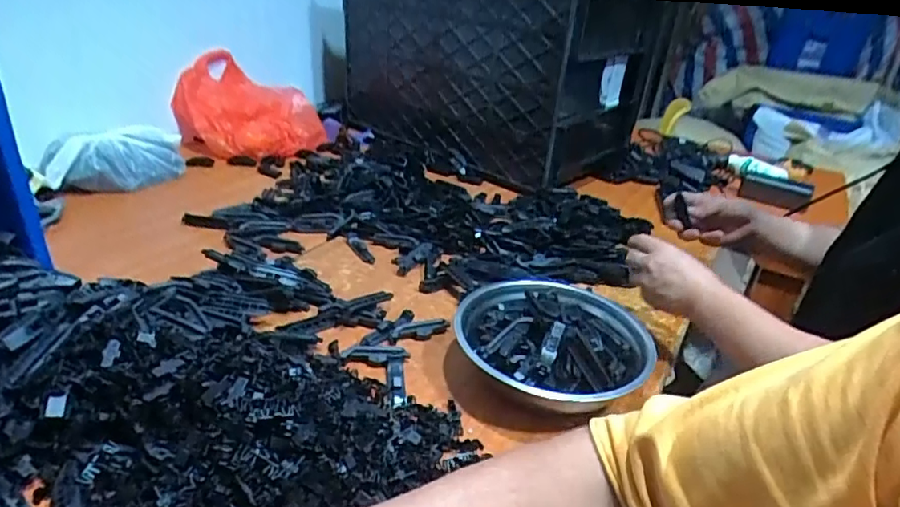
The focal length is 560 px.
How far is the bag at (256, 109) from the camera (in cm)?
117.1
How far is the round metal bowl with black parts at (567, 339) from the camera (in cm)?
59.9
